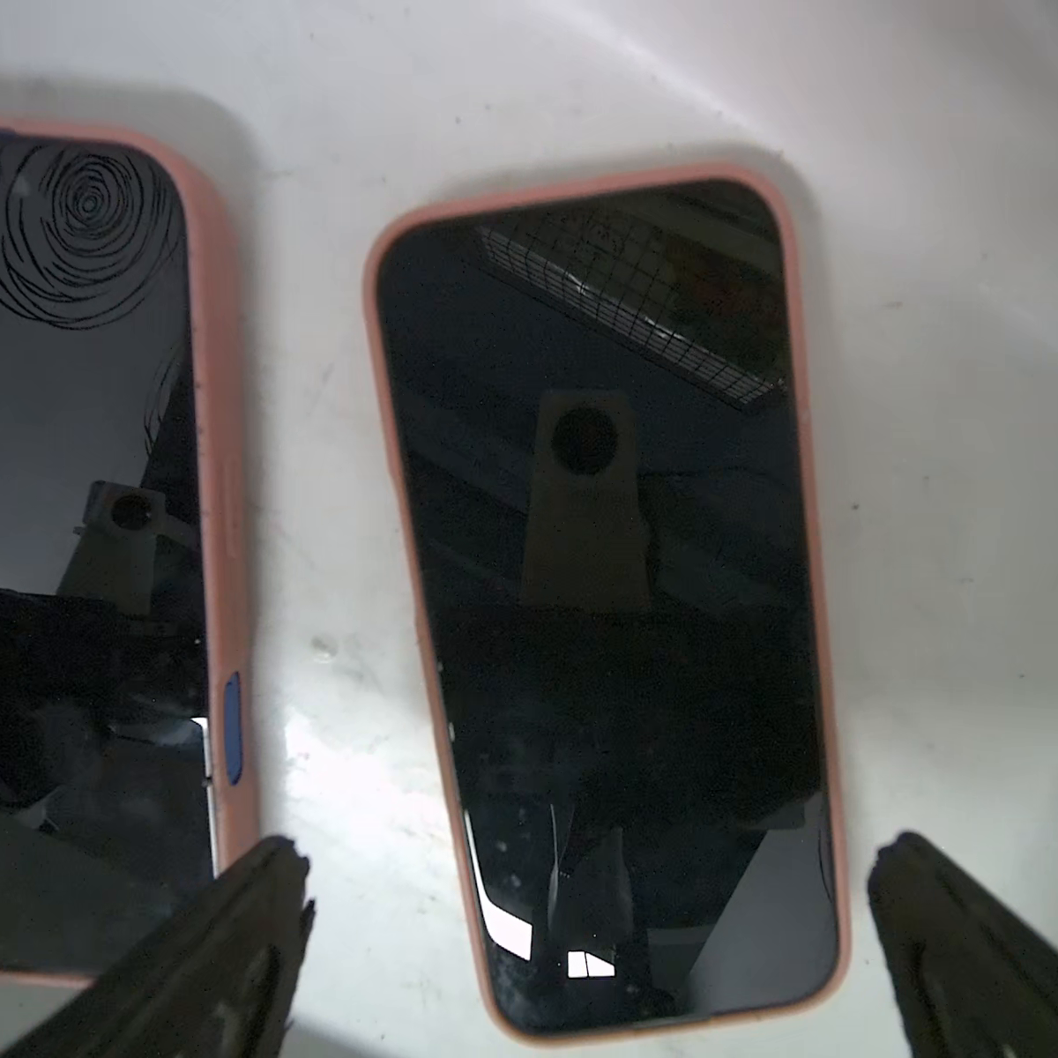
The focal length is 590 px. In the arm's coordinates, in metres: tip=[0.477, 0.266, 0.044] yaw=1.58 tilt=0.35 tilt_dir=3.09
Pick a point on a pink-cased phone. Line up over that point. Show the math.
Pink-cased phone: pixel (607, 594)
Going straight down, the gripper lands at: (595, 786)
Gap right in the image ≈ 0.002 m
Gap up in the image ≈ 0.036 m
Image right, in the arm's axes = (cos(yaw), sin(yaw)) = (cos(1.58), sin(1.58)) = (-0.009, 1.000)
Image up, in the arm's axes = (-sin(yaw), cos(yaw)) = (-1.000, -0.009)
Move = gap right · image right + gap up · image up = 0.002 · (-0.009, 1.000) + 0.036 · (-1.000, -0.009) = (-0.036, 0.002) m
New position = tip + move = (0.477, 0.266) + (-0.036, 0.002) = (0.441, 0.268) m
Length of the move = √((-0.036)² + 0.002²) = 0.036 m
Lined up to begin with (within 0.02 m)? 0.036 ≥ 0.02, so no
